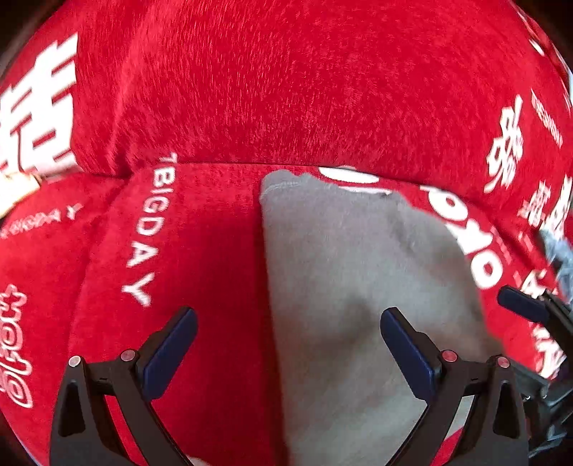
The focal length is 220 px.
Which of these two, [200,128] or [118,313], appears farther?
[200,128]

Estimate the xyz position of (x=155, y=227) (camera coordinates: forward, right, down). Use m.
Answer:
(0.214, -0.145, -0.018)

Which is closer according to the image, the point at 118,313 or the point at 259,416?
the point at 259,416

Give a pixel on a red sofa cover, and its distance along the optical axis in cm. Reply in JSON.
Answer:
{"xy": [287, 90], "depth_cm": 19.0}

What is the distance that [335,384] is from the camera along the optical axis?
4.47 inches

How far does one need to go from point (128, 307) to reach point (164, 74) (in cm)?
23.8

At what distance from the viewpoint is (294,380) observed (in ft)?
0.39

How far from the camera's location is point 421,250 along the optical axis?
0.18m

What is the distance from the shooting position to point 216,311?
0.559 ft

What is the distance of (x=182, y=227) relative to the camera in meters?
0.22

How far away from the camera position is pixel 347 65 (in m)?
0.17

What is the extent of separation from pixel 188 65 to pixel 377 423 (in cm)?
33.9

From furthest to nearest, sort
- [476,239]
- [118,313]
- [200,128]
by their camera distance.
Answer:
[476,239] > [200,128] > [118,313]

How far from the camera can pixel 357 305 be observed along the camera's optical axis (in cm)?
13.9

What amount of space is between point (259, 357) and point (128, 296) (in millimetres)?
133

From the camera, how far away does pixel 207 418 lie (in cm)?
12.0

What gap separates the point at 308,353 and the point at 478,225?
41.6 cm

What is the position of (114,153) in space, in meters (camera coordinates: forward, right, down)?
(0.224, -0.246, -0.127)
